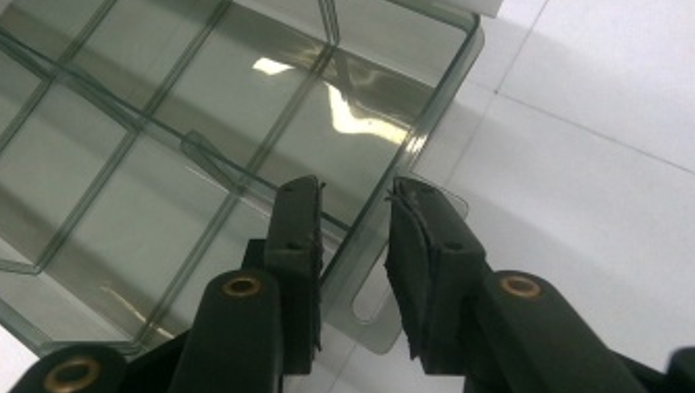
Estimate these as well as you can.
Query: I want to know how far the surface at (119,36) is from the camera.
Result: From where the picture was taken, the surface at (119,36) is about 17.6cm away.
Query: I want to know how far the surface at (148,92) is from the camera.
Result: From where the picture was taken, the surface at (148,92) is about 16.7cm away.
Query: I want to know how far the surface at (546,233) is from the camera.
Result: From where the picture was taken, the surface at (546,233) is about 13.9cm away.
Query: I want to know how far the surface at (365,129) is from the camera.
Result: From where the picture was taken, the surface at (365,129) is about 15.4cm away.
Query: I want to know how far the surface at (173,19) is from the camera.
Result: From where the picture was taken, the surface at (173,19) is about 17.5cm away.
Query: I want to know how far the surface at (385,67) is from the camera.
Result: From where the picture was taken, the surface at (385,67) is about 15.9cm away.
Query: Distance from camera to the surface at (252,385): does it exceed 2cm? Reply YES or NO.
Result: YES
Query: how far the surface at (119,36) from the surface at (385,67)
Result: The distance of the surface at (119,36) from the surface at (385,67) is about 10.8cm.
